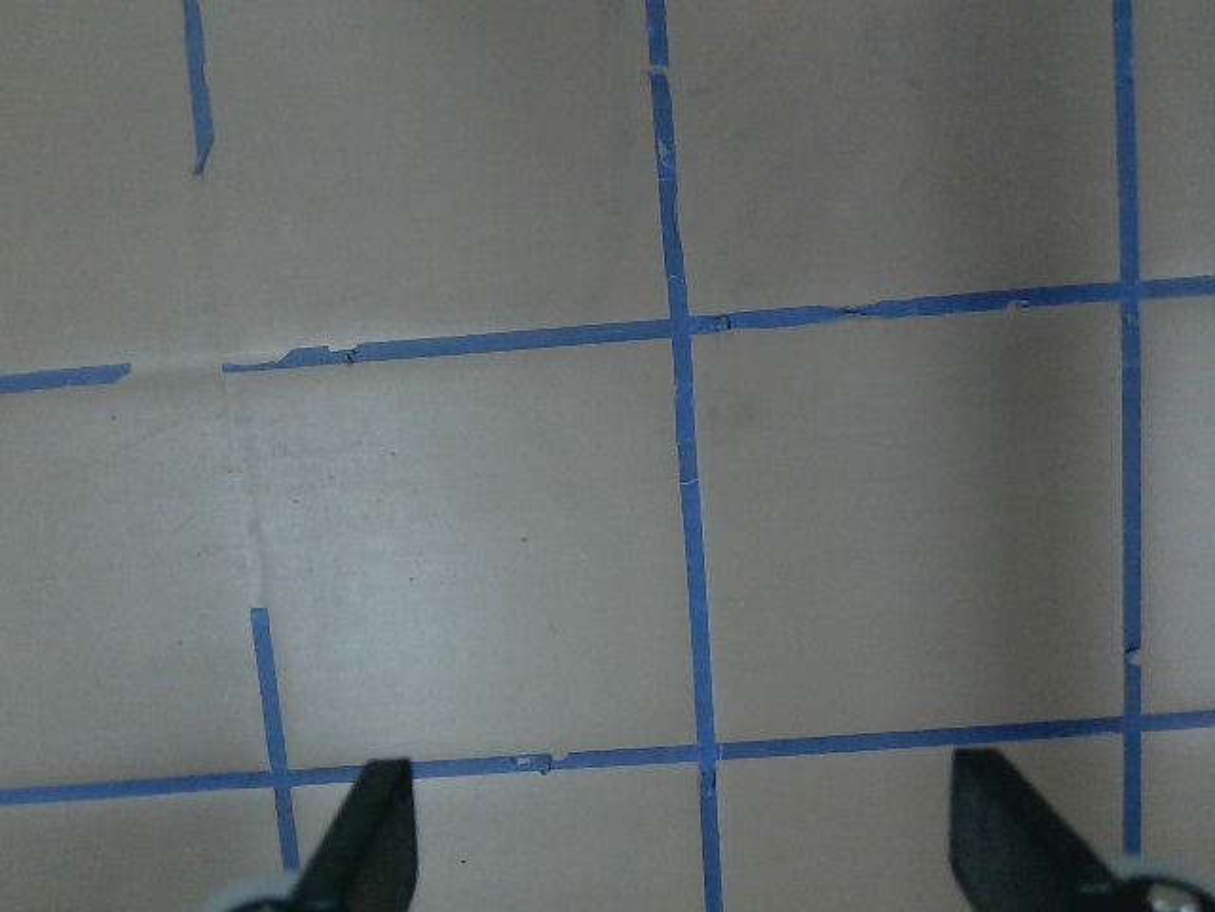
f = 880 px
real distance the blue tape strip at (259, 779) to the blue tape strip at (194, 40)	0.409 m.
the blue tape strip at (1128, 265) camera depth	0.464 m.
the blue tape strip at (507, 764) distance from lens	0.506 m.
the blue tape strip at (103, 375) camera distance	0.485 m.
